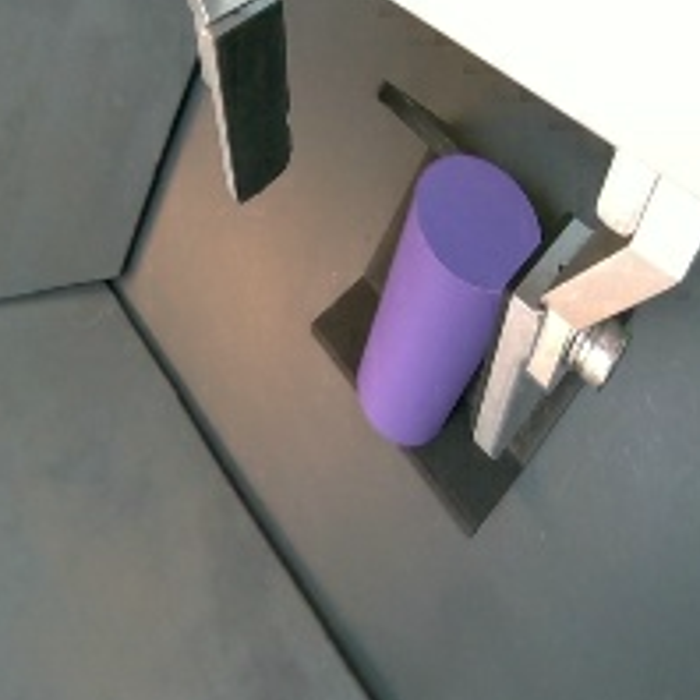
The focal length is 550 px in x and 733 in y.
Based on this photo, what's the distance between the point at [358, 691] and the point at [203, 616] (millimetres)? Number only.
105
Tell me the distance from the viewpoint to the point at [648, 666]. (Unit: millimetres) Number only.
261
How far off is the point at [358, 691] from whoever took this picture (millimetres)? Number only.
331
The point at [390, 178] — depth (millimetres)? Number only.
316
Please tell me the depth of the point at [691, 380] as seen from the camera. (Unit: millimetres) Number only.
248
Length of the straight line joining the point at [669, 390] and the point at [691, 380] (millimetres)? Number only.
9
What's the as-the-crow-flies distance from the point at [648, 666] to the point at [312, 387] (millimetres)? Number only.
213
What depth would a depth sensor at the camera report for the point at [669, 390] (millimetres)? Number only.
252
